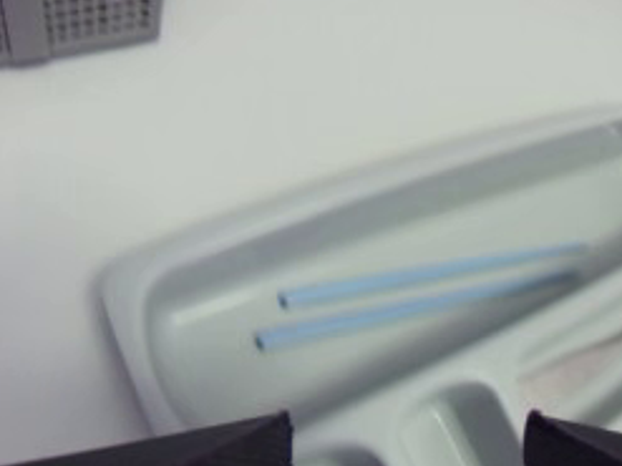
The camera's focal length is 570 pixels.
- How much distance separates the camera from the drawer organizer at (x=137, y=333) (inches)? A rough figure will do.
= 8
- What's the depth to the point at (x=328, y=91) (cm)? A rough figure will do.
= 31
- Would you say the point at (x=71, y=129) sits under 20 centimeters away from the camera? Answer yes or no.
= no
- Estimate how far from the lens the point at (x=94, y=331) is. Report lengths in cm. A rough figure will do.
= 22
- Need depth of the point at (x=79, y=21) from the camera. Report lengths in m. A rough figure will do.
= 0.26
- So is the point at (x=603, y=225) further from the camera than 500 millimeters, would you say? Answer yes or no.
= no
